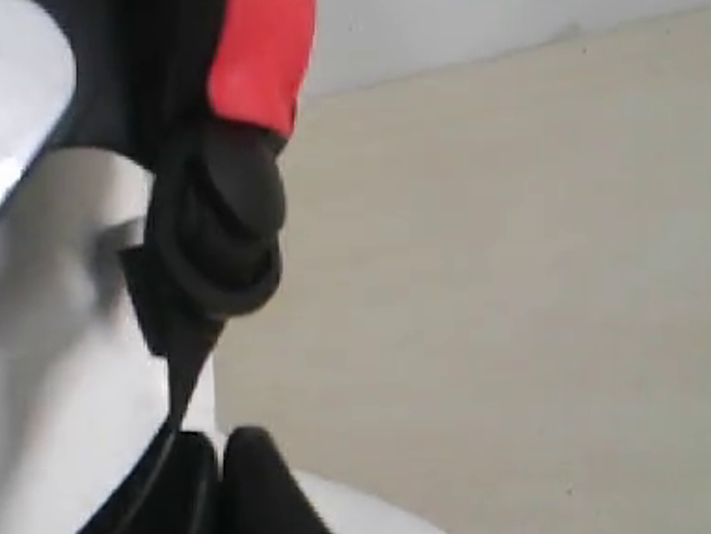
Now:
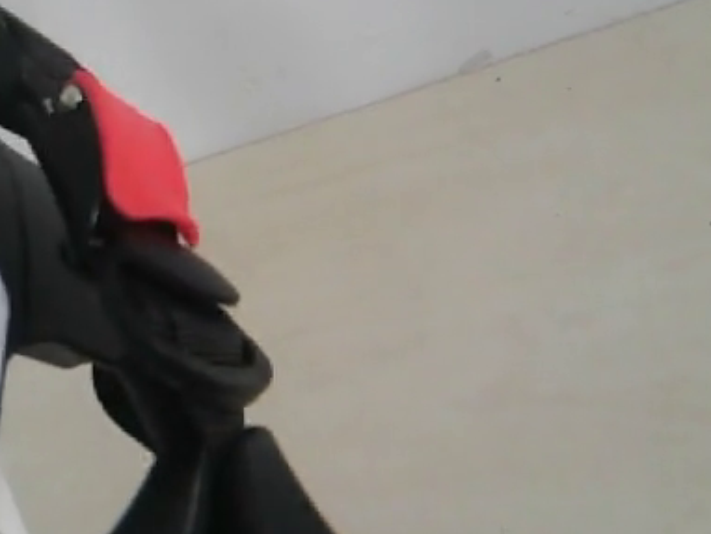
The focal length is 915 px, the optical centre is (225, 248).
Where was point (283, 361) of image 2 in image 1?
[359, 278]
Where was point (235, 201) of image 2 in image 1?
[325, 139]
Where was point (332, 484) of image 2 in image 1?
[396, 383]
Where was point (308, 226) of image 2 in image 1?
[395, 164]
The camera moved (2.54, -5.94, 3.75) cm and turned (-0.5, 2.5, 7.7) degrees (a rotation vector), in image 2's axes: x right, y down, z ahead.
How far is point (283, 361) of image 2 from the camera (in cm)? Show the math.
Same point in image 1: (359, 278)
Lens distortion: small
With the camera's turn undone = (359, 278) rotated by (0.5, -2.5, -7.7) degrees = (321, 254)
Parallax in y = 254 - 361 = -107 px
Pixels from centre = 254 - 248 = 6 px
Depth = (focal length * move down - pixels from centre * move ahead) / parallax = (915 * (-5.94) - 6 * 3.75) / (-107) = (-5435.1 - 22.5) / (-107) = -5457.6 / (-107) = 51.0 cm
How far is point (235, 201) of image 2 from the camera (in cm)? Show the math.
Same point in image 1: (325, 139)
Lens distortion: small
With the camera's turn undone = (325, 139) rotated by (0.5, -2.5, -7.7) degrees = (269, 122)
Parallax in y = 122 - 201 = -79 px
Pixels from centre = 122 - 248 = -126 px
Depth = (focal length * move down - pixels from centre * move ahead) / parallax = (915 * (-5.94) - (-126) * 3.75) / (-79) = (-5435.1 - (-472.5)) / (-79) = -4962.6 / (-79) = 62.8 cm
